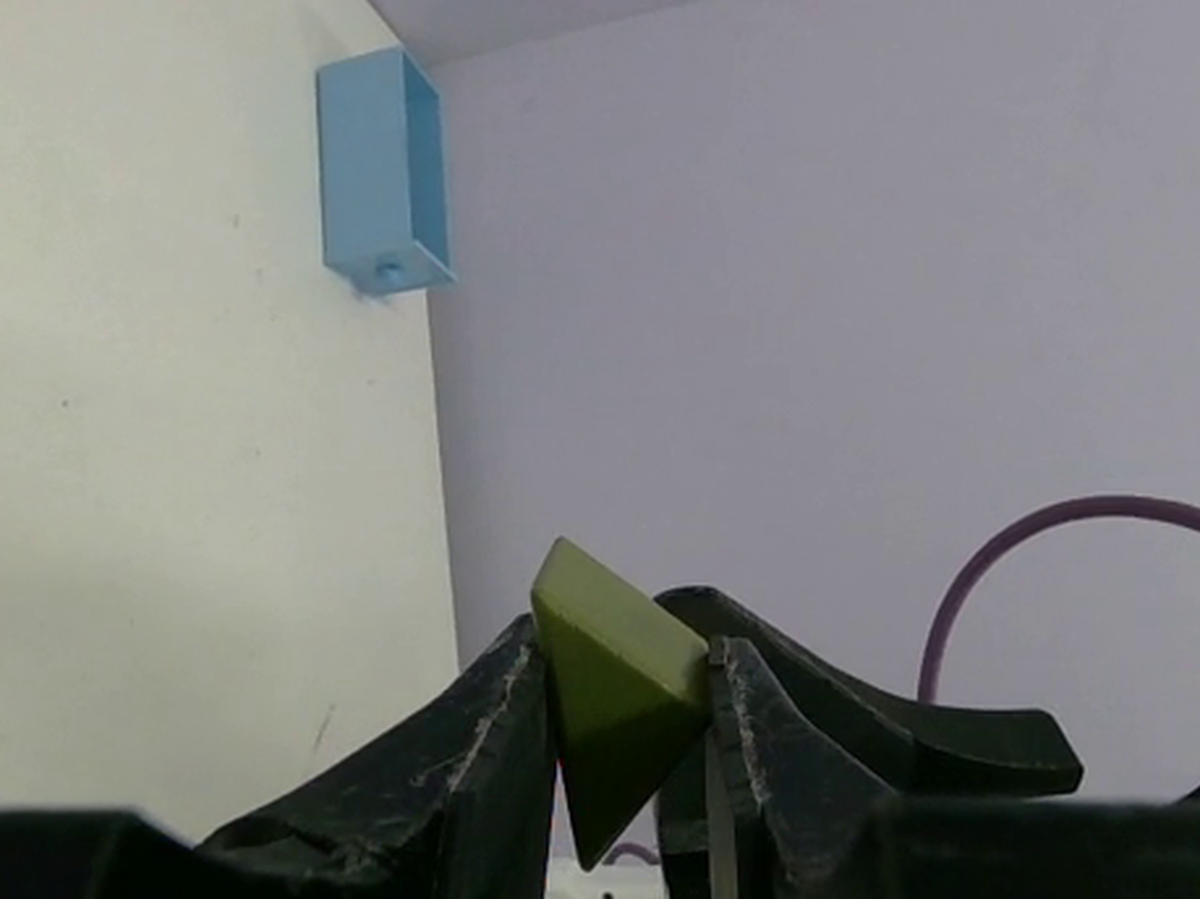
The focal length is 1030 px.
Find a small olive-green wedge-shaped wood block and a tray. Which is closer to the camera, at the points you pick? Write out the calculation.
Small olive-green wedge-shaped wood block: pixel (613, 675), depth ~ 13.1 cm
Tray: pixel (383, 168), depth ~ 75.9 cm
Comparison: 13.1 < 75.9
Answer: small olive-green wedge-shaped wood block
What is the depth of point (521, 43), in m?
0.989
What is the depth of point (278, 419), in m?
0.672
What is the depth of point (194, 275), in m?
0.601
